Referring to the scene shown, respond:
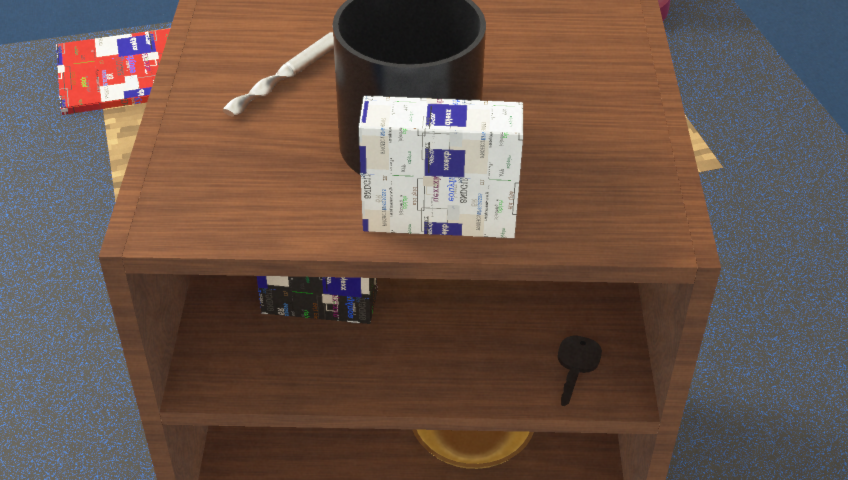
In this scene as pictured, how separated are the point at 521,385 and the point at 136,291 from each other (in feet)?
0.80

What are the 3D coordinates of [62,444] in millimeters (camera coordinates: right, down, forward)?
(-320, 181, 1025)

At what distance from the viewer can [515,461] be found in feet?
2.76

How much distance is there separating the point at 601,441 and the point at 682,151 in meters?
0.27

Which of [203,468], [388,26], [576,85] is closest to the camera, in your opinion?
[388,26]

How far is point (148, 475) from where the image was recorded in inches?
39.44

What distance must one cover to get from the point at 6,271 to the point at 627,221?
76.5 centimetres

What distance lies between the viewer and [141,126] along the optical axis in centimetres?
69.3

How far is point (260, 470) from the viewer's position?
2.734 feet

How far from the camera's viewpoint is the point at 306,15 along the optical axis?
30.78 inches

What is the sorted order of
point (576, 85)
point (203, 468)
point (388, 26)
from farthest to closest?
point (203, 468) → point (576, 85) → point (388, 26)

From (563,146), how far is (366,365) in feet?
0.61

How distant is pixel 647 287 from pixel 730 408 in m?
0.36

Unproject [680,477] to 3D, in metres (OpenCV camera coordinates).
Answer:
(0.223, 0.206, 1.005)

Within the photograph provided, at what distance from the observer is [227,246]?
61.9 centimetres

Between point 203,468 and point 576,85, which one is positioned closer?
point 576,85

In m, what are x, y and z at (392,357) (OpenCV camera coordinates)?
(-0.020, 0.075, 0.738)

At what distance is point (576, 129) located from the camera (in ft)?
2.28

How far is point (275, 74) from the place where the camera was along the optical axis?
2.404ft

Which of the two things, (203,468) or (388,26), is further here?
(203,468)

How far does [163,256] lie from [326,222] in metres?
0.09

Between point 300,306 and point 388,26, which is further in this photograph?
point 300,306

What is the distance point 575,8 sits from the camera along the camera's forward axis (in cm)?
79.1
